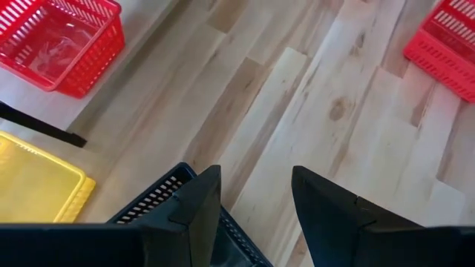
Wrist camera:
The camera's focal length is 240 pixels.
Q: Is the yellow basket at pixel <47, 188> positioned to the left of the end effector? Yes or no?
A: Yes
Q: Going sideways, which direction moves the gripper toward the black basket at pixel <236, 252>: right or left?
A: Left
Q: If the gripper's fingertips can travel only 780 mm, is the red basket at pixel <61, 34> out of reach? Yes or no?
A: No
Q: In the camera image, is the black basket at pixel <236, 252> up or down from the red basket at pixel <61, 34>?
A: Down
